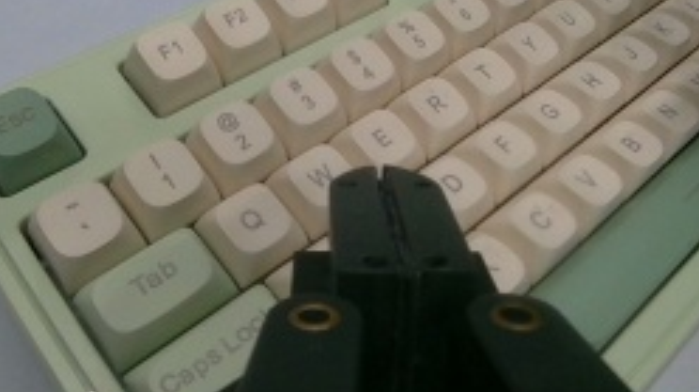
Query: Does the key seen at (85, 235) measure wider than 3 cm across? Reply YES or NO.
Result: NO
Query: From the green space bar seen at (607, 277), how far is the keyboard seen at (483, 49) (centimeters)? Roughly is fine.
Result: Roughly 7 cm
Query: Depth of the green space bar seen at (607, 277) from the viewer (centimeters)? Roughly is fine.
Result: Roughly 13 cm
